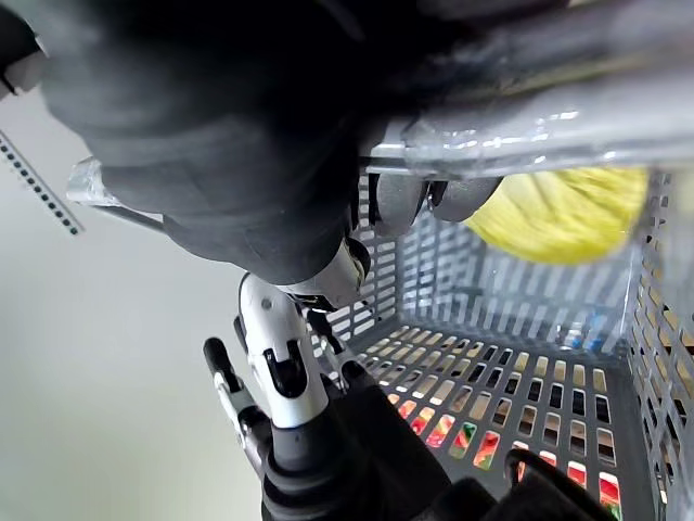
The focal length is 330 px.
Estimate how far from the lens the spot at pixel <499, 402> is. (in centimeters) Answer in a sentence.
It's 27.1 cm away.
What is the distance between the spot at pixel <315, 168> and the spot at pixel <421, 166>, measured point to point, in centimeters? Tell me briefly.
Straight line: 2.3 cm.
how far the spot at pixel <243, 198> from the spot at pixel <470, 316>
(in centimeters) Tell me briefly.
Around 36.6 cm.
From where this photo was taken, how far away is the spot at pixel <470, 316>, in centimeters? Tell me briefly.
Roughly 37.7 cm.
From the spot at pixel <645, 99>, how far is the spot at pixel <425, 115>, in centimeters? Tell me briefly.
~3.3 cm
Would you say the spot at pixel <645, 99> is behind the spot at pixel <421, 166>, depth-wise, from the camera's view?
no
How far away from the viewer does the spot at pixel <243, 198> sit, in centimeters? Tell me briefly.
6.0 cm or so.
